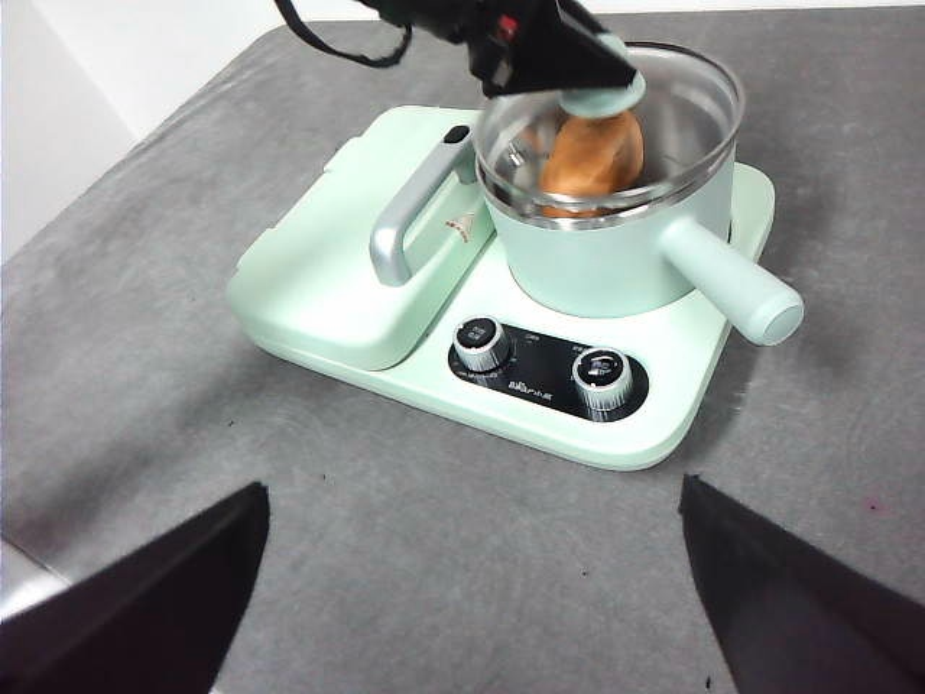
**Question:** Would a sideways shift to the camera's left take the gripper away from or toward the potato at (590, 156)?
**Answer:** Away from

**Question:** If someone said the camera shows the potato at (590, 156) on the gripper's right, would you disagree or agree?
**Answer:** Agree

